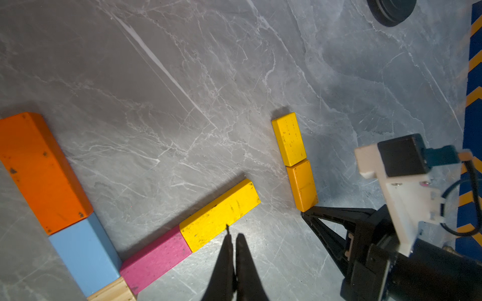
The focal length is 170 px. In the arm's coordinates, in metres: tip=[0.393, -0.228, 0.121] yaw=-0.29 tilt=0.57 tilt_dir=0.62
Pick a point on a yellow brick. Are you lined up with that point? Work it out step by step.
Yellow brick: pixel (226, 209)
Going straight down, the gripper lands at: (202, 192)
Gap right in the picture ≈ 0.025 m
Gap up in the picture ≈ -0.018 m
Picture right, in the arm's axes = (cos(yaw), sin(yaw)) = (cos(-0.29), sin(-0.29)) = (0.958, -0.286)
Picture up, in the arm's axes = (-sin(yaw), cos(yaw)) = (0.286, 0.958)
Move = gap right × picture right + gap up × picture up = 0.025 × (0.958, -0.286) + (-0.018) × (0.286, 0.958) = (0.019, -0.024) m
Goal = tip + move = (0.393, -0.228) + (0.019, -0.024) = (0.412, -0.252) m
Distance to move = √(0.019² + (-0.024)²) = 0.031 m
Lined up (within 0.02 m)? 0.031 ≥ 0.02, so no
